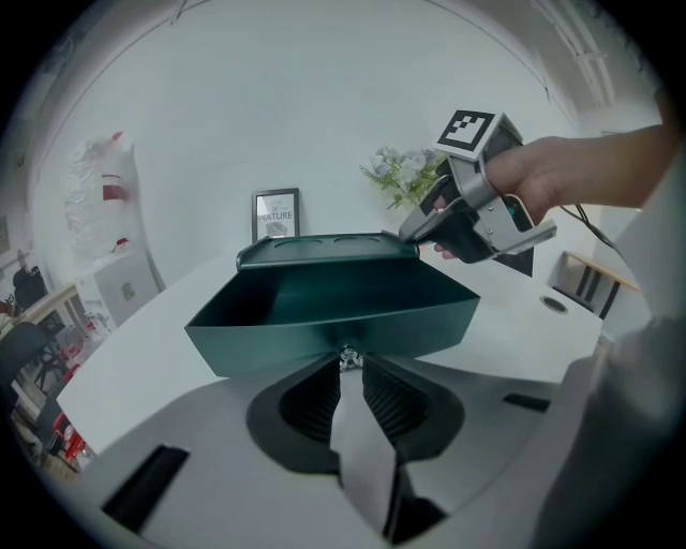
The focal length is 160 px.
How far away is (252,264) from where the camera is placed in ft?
0.59

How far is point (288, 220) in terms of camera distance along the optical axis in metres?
0.47

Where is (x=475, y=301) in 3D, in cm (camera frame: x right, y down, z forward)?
(12.3, 2.8, 12.8)

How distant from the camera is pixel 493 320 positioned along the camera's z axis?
0.640 feet

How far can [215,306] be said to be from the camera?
0.14 meters

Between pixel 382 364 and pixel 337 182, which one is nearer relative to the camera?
pixel 382 364

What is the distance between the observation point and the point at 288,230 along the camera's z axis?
47.7 cm

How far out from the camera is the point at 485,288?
28.6 cm

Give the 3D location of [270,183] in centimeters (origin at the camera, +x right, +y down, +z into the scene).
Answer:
(-24.2, -28.8, 45.8)

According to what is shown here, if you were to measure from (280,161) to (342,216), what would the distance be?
0.27m

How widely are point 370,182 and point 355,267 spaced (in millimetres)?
425

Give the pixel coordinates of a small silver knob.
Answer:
[346, 356]

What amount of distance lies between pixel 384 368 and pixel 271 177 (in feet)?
1.90

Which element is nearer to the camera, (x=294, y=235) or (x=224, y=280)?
(x=224, y=280)

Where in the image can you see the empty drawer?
(332, 307)

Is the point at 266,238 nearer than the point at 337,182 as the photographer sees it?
Yes

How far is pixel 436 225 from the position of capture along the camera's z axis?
0.18 metres

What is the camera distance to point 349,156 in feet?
1.51

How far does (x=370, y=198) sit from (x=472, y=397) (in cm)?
57.1
